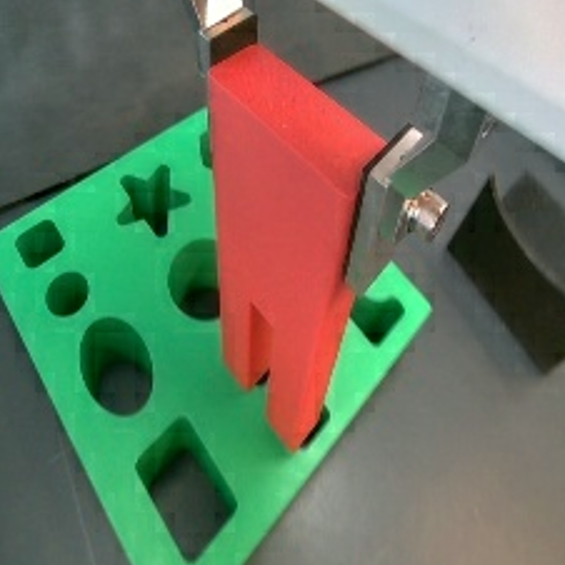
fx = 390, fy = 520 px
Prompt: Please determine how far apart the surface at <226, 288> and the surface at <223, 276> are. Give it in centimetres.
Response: 0.6 centimetres

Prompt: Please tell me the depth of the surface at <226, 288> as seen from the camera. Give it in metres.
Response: 0.194 metres

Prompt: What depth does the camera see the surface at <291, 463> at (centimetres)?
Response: 23.0 centimetres

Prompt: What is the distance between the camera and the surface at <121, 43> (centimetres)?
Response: 35.3 centimetres

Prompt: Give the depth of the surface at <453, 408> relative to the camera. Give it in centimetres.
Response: 31.9 centimetres

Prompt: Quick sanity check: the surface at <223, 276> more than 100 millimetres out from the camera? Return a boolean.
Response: true

